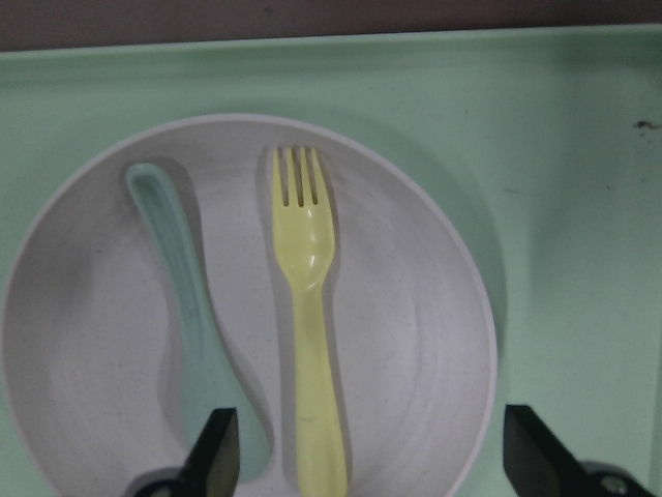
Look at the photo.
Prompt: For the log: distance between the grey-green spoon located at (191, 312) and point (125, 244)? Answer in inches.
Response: ~1.6 inches

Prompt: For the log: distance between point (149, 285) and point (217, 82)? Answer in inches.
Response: ~3.6 inches

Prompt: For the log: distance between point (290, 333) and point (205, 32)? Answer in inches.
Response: ~5.2 inches

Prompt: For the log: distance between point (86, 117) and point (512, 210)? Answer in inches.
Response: ~7.3 inches

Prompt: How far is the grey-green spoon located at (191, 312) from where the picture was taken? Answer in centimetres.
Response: ~20.8 centimetres

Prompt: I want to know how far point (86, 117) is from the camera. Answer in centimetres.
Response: ~19.9 centimetres

